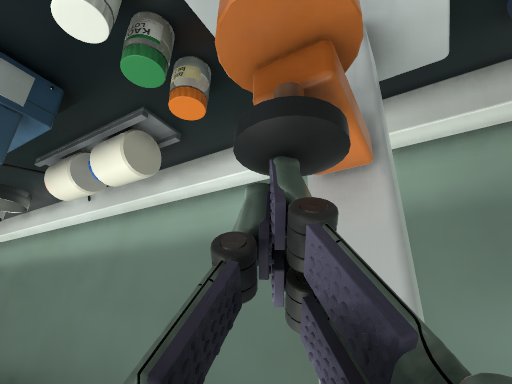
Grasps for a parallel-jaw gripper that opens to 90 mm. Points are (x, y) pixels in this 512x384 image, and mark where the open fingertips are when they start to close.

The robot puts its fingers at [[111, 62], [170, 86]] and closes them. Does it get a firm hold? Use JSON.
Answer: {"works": false, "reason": "slips"}

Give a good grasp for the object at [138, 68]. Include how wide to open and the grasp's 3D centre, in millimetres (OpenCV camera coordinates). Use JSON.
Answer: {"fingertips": [[115, 42], [177, 66]], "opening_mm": 77, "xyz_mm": [-141, -178, 378]}

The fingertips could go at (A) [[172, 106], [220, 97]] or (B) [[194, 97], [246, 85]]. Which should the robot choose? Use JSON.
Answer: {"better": "A", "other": "finger_hits_object"}

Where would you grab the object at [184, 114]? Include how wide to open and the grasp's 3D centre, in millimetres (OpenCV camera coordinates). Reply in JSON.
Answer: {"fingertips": [[163, 86], [215, 98]], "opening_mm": 78, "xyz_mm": [-100, -150, 440]}

